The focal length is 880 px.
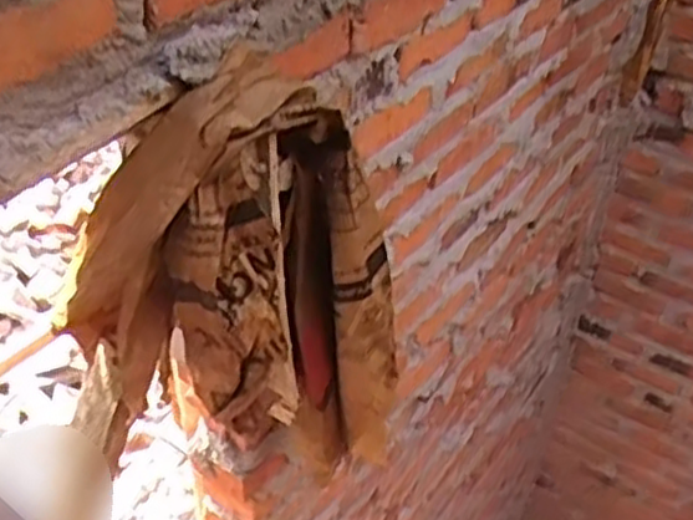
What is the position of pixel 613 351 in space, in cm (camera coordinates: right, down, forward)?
(55.9, 19.1, 183.1)

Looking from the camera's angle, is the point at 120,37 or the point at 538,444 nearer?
the point at 120,37

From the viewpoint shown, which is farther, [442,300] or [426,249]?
[442,300]

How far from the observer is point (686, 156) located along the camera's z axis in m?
1.49

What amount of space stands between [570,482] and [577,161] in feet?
3.09

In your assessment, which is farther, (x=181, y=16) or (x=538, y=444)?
(x=538, y=444)

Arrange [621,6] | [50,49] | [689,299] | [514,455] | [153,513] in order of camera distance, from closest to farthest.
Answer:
[50,49] < [621,6] < [689,299] < [514,455] < [153,513]

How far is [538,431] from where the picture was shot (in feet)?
6.62

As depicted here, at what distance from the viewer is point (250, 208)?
0.62 metres

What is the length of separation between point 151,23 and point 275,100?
9.6cm

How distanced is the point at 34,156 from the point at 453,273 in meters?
0.76

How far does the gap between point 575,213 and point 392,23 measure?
0.88 m

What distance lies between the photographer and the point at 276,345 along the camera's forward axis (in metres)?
0.69

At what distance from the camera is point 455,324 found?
1240mm

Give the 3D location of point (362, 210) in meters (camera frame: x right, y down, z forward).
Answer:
(0.012, -0.036, 0.654)

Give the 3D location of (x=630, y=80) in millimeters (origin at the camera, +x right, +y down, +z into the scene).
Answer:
(365, -231, 1126)

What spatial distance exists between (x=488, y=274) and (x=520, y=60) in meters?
0.35

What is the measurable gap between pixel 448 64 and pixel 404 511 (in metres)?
0.77

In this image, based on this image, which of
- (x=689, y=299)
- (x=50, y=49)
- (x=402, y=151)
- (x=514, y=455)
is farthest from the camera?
(x=514, y=455)

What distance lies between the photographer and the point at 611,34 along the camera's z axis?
1379 millimetres

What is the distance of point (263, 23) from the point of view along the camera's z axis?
634 millimetres

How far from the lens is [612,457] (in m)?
1.99

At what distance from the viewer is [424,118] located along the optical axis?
925 millimetres
